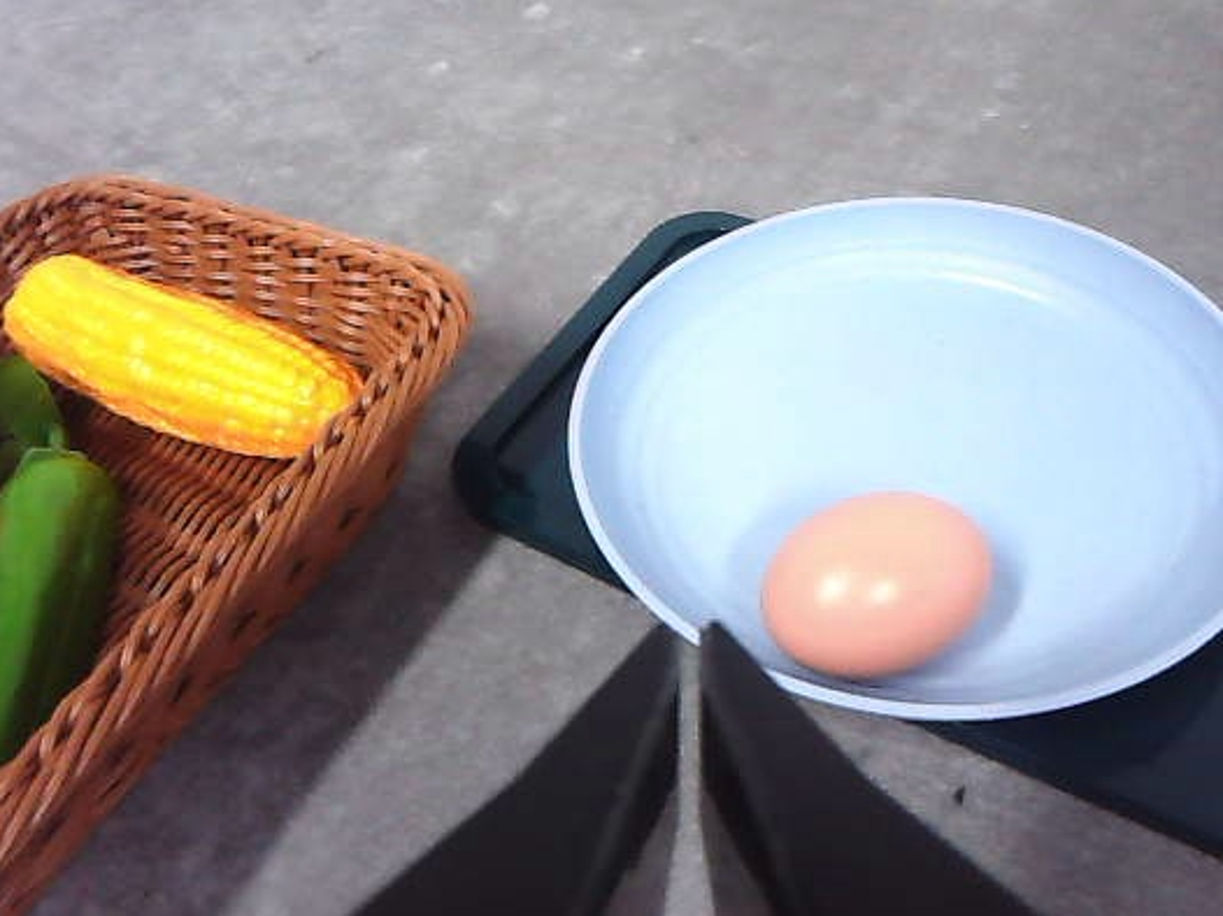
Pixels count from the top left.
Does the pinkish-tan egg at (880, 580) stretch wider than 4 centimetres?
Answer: Yes.
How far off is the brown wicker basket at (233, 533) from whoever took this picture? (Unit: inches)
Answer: 10.0
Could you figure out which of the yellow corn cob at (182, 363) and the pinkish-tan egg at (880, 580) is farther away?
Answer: yellow corn cob
